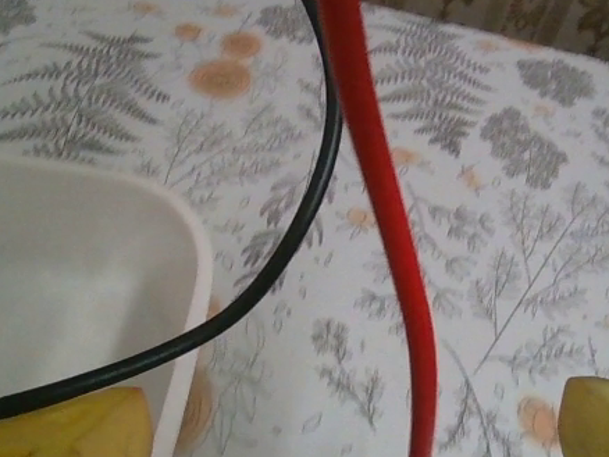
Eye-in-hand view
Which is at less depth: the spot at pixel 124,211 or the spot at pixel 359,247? the spot at pixel 124,211
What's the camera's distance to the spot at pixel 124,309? about 24.9cm
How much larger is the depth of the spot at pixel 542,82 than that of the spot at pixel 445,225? about 9.0cm
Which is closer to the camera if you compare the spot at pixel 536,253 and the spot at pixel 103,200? the spot at pixel 103,200
